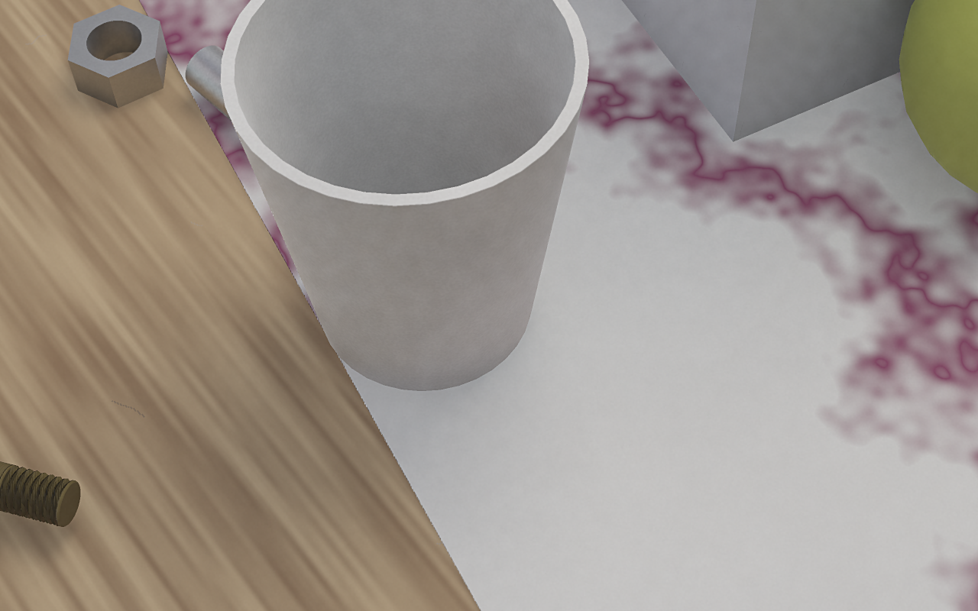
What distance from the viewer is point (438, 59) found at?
407mm

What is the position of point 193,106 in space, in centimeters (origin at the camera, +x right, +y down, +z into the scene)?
(-8.8, -5.9, 48.0)

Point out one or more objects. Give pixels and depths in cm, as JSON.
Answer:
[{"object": "cup", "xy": [408, 133], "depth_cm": 42.5}, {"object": "bolt", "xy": [38, 495], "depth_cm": 38.8}]

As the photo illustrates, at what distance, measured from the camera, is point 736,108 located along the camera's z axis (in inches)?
17.97

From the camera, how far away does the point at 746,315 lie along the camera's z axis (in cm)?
43.2

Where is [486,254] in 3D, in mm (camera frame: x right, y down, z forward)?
(-1, -11, 364)

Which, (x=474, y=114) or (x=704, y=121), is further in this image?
(x=704, y=121)

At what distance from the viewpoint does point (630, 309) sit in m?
0.434

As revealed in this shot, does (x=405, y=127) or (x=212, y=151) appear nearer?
(x=405, y=127)

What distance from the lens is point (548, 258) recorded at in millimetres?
444

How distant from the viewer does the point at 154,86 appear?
1.578ft

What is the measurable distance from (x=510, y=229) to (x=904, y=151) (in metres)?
0.157

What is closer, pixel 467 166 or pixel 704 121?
pixel 467 166

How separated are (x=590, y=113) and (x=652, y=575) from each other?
0.487 ft

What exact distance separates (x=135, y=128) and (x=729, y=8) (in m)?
0.176

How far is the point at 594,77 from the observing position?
0.482m

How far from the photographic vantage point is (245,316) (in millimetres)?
436

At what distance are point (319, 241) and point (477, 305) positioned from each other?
0.148ft
